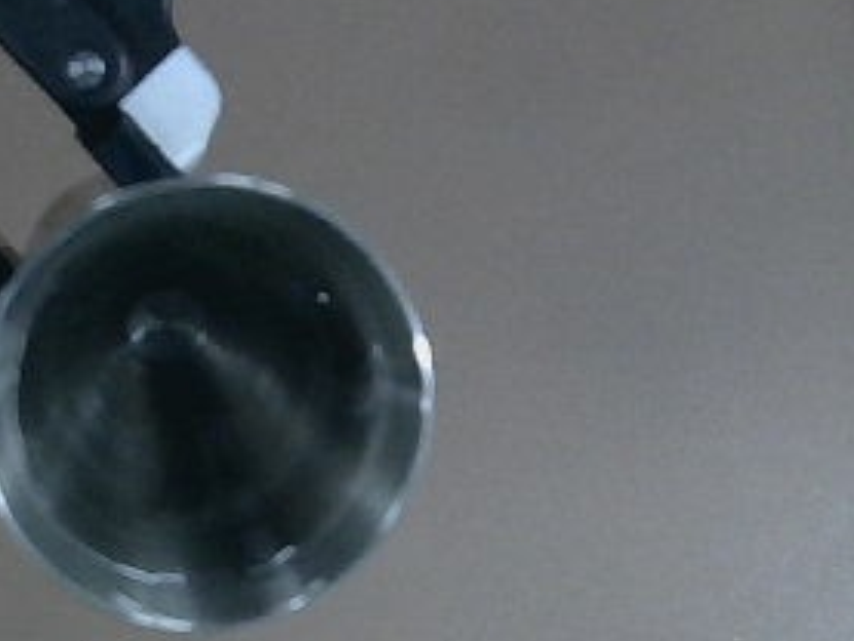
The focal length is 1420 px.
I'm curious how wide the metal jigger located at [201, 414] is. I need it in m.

0.044 meters

